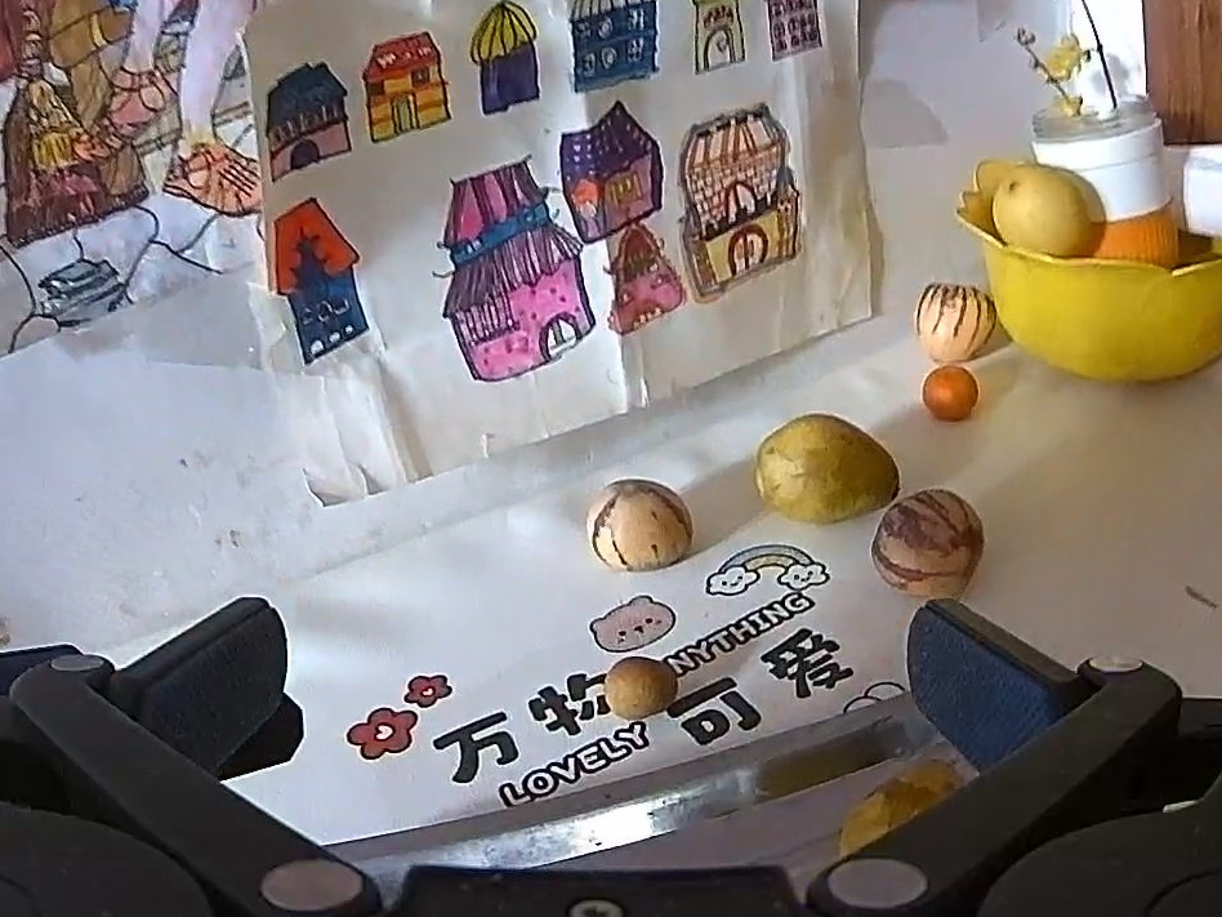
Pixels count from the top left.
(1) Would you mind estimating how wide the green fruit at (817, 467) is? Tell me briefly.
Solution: The real-world width of the green fruit at (817, 467) is close to 72mm.
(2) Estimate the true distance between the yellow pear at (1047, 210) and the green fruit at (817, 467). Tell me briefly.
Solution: distance from the yellow pear at (1047, 210) to the green fruit at (817, 467) is roughly 192mm
